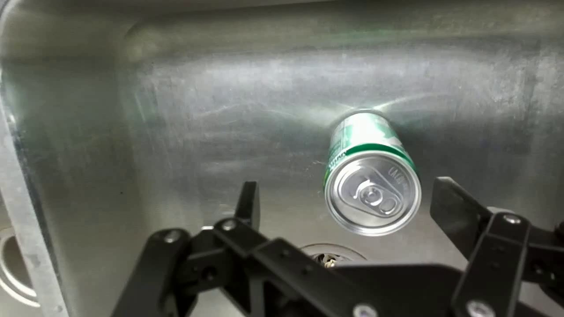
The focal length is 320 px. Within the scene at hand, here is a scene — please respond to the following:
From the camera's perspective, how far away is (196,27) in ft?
0.871

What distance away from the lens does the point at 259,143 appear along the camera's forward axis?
28.9 cm

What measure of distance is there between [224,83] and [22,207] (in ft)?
0.538

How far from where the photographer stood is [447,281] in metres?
0.090

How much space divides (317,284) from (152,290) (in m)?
0.044

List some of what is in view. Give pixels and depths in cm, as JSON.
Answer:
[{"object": "green can", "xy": [372, 173], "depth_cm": 18.0}]

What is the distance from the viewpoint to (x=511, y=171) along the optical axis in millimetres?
260

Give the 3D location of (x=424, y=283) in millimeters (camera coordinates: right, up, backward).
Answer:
(39, -35, -89)

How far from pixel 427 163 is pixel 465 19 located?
0.112 m

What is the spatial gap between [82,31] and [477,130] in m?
0.295

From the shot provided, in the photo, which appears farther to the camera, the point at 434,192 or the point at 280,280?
the point at 434,192

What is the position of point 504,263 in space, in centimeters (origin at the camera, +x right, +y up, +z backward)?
(6.0, -2.9, -8.8)

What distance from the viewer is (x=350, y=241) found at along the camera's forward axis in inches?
12.04

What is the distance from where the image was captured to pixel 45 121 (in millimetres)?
202

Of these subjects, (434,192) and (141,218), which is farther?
(141,218)

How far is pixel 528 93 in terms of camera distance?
24.1cm

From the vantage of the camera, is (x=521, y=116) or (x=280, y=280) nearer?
(x=280, y=280)

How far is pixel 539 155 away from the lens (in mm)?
252
